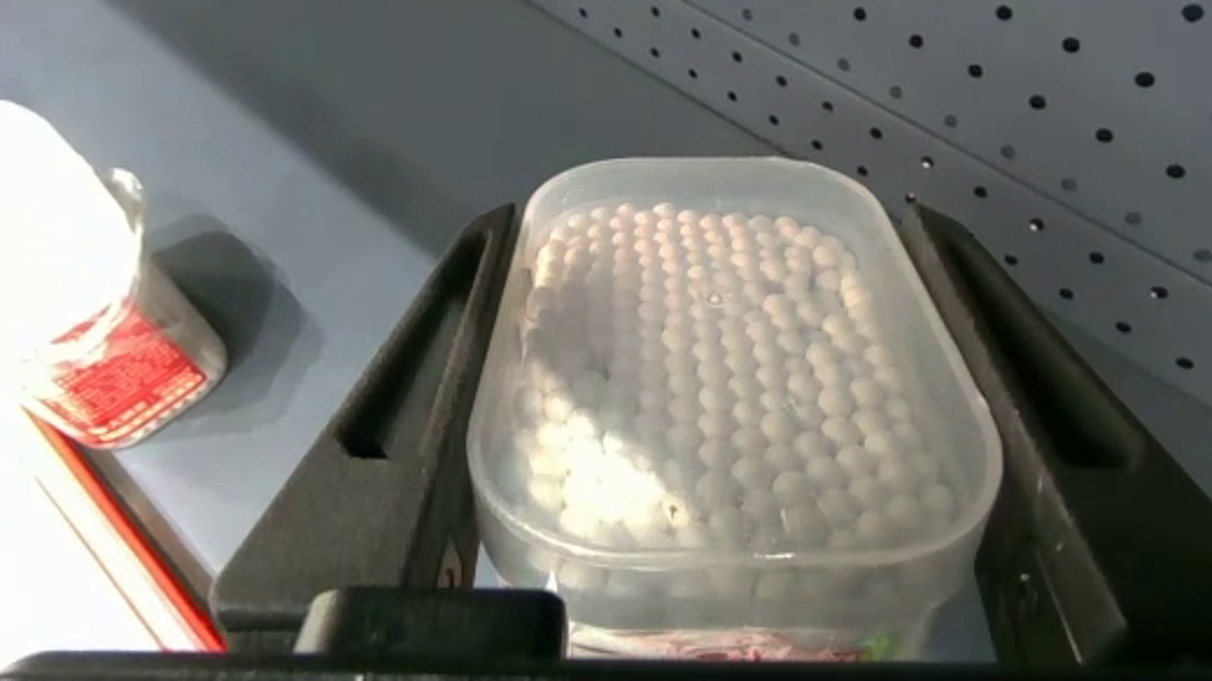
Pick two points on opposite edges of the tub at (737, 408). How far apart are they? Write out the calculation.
Actual size ~ 6.5 cm
Endpoints: (474, 408), (989, 408)
Size in the image = 989 - 474 = 515 px
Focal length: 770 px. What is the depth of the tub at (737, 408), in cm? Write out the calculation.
Distance = focal length * actual size / size in the image = 770 * 6.5 / 515 = 9.7 cm
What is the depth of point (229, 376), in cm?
30.7
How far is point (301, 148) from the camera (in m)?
0.38
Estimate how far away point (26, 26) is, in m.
0.43
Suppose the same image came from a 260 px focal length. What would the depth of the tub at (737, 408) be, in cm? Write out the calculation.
Distance = focal length * actual size / size in the image = 260 * 6.5 / 515 = 3.3 cm
